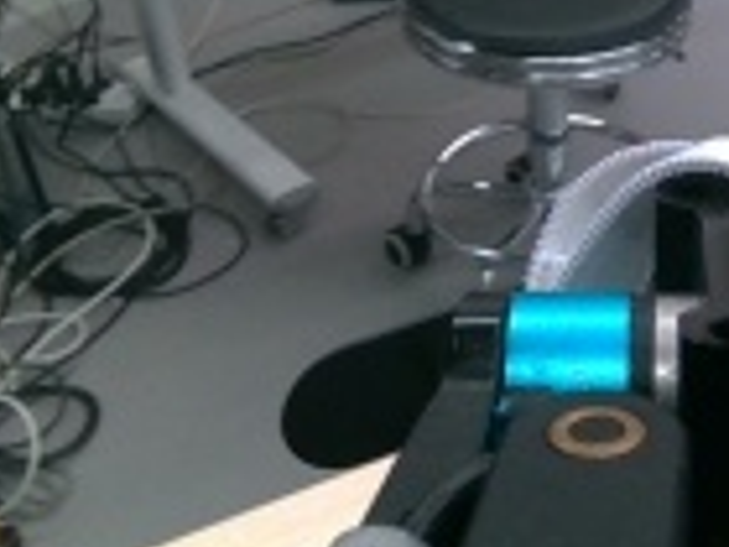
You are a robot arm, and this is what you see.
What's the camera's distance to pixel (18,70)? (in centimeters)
around 195.4 centimeters
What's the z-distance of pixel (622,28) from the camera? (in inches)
around 44.2 inches
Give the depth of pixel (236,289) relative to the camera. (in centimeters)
around 157.1 centimeters
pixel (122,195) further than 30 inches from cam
yep
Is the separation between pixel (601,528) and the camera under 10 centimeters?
yep
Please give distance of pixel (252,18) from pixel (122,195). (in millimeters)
around 584 millimeters
